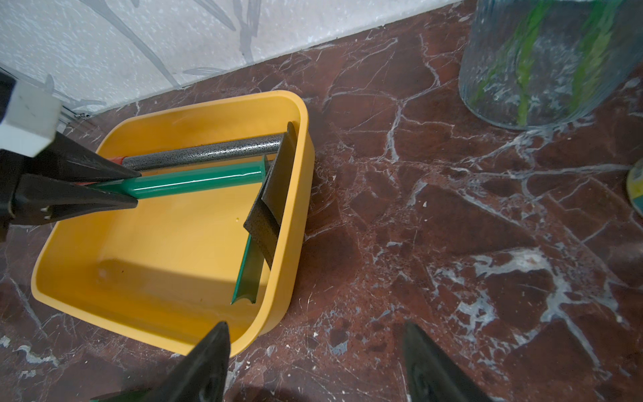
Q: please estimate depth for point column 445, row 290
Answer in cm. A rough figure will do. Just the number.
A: 20
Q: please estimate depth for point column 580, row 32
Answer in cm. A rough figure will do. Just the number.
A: 15
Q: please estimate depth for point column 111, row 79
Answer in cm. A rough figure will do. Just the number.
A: 53
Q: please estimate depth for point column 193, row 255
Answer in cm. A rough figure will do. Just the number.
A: 30
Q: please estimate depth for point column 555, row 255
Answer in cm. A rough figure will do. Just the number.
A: 18
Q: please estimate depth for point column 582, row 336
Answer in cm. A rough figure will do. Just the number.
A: 16
